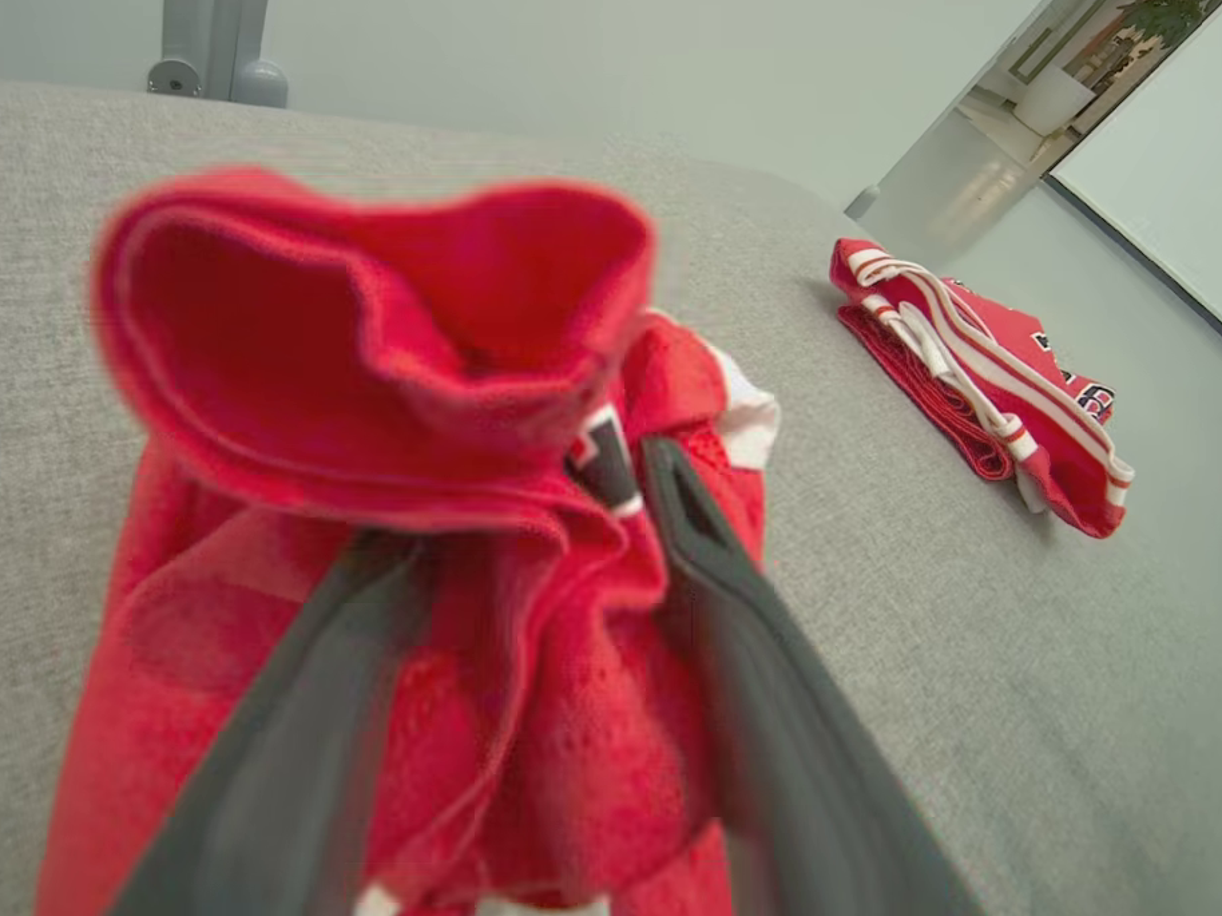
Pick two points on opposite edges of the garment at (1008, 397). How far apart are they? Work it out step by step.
Actual size ≈ 17.2 cm
Opposite edges: (841, 239), (1123, 506)
Size in the image = √((1123 - 841)² + (506 - 239)²) = 388 px
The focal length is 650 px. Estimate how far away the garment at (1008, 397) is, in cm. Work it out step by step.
Depth = focal length × actual size / size in the image = 650 × 17.2 / 388 = 28.8 cm
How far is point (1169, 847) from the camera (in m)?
0.217
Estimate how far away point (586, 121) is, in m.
0.711
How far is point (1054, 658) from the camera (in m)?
0.245
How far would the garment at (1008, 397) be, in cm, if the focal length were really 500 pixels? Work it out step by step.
Depth = focal length × actual size / size in the image = 500 × 17.2 / 388 = 22.2 cm
